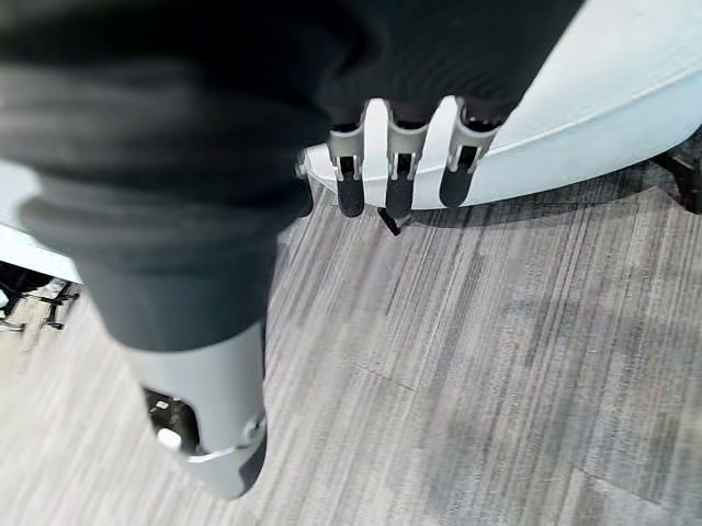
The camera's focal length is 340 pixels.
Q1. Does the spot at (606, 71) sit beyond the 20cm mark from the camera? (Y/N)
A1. Y

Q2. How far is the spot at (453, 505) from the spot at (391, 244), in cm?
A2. I get 54.8cm.

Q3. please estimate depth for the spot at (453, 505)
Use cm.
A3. Somewhere near 58.1cm.

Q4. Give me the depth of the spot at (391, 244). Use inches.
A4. I'd estimate 34.1in.

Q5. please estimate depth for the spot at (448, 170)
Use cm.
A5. Close to 15.3cm.

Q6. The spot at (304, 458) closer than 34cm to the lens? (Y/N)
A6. N

